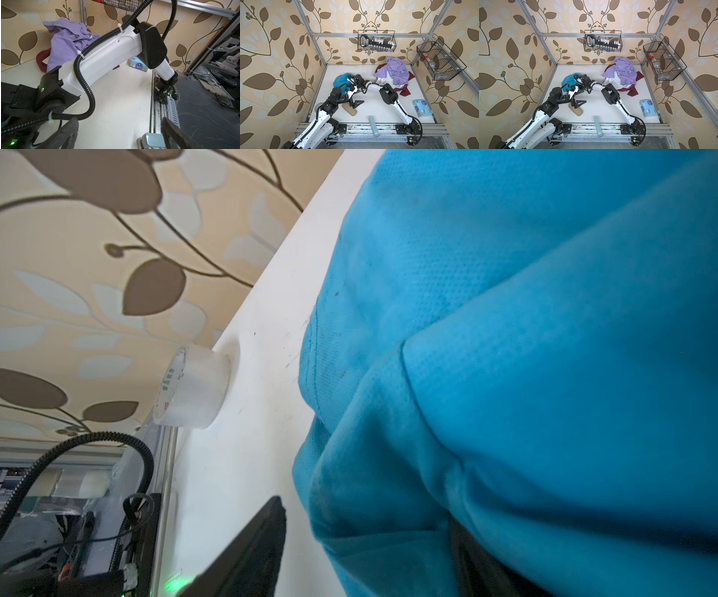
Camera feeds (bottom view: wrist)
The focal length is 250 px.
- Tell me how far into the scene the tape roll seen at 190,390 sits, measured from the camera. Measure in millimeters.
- 266 millimeters
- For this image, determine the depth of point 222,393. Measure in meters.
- 0.289 meters
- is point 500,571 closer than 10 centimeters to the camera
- Yes
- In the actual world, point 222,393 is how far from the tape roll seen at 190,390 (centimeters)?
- 3.2 centimeters
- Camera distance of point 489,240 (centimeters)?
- 7.0 centimeters
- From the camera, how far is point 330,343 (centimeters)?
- 14.3 centimeters
